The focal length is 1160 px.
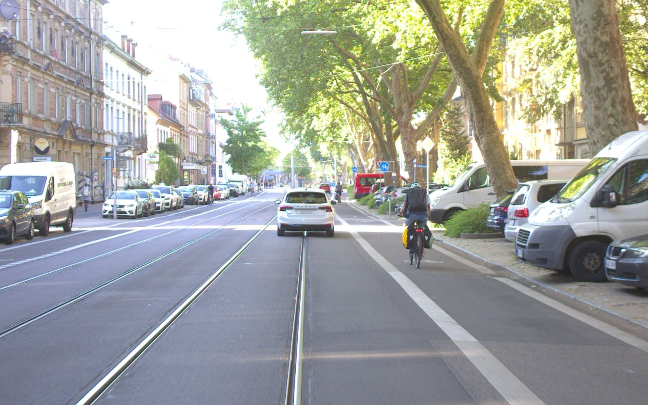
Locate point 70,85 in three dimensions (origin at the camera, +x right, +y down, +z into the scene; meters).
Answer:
(-15.53, -6.91, 71.51)

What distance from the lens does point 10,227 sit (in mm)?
33665

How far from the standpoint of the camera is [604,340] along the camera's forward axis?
11967 millimetres

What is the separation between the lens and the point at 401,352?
10461 millimetres

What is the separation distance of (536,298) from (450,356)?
21.7 ft

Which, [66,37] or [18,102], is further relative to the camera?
[66,37]

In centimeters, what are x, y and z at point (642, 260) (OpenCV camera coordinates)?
(442, 85, 1594)

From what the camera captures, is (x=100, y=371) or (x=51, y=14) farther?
(x=51, y=14)

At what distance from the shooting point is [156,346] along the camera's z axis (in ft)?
36.4

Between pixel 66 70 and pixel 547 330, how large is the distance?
61.3 meters

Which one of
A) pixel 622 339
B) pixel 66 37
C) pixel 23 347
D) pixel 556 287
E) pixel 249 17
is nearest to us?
pixel 23 347

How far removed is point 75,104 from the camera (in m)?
72.7

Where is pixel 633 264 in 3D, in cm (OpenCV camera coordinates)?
(428, 91, 1585)

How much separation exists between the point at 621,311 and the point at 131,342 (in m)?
6.67

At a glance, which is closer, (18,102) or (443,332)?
(443,332)

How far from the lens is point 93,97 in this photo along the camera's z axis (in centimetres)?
7853

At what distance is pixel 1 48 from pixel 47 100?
26.2 ft

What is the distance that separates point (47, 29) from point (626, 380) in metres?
59.8

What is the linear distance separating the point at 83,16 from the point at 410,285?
204ft

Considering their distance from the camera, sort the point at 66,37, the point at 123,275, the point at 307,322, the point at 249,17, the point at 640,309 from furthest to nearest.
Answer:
1. the point at 66,37
2. the point at 249,17
3. the point at 123,275
4. the point at 640,309
5. the point at 307,322

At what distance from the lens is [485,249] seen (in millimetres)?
27757

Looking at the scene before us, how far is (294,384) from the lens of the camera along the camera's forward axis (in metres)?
8.95

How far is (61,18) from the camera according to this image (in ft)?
227
